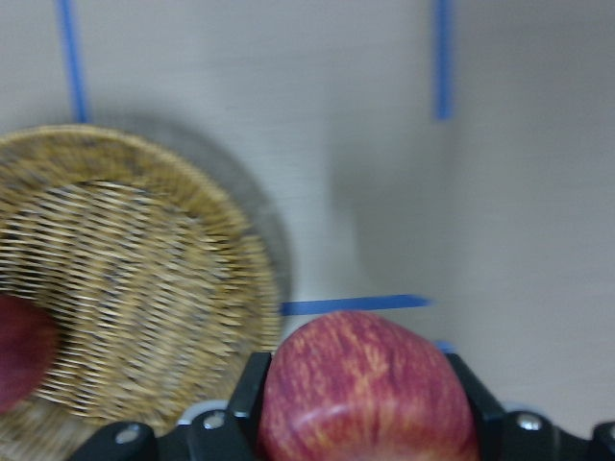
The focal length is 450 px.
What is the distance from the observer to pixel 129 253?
324 mm

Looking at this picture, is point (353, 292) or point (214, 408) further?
point (353, 292)

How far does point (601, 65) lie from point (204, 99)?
10.22 inches

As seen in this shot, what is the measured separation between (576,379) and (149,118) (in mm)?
363

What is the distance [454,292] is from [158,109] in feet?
0.802

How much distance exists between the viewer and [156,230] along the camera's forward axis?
0.320m

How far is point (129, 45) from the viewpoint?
299 millimetres

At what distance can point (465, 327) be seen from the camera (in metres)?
0.329

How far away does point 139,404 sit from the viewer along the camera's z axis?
349 millimetres

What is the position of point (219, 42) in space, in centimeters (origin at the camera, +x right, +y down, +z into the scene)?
(-6.4, -12.4, 29.6)

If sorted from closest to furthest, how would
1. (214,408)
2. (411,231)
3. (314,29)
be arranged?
(214,408) → (314,29) → (411,231)

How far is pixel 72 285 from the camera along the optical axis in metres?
0.331

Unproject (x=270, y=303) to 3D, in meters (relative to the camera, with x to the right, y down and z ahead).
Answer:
(-0.030, 0.048, 0.293)

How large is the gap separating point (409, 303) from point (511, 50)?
18.3cm

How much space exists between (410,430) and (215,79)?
0.261 meters

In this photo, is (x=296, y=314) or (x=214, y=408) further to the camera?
(x=296, y=314)

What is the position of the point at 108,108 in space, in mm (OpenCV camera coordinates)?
(-143, -84, 309)

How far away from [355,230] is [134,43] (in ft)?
0.642

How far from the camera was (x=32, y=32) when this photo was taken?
0.301 meters

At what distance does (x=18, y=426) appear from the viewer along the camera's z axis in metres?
0.332

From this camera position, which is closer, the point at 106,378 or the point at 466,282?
the point at 466,282

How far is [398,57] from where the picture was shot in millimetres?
292

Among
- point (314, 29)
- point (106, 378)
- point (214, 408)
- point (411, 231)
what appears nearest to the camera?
point (214, 408)
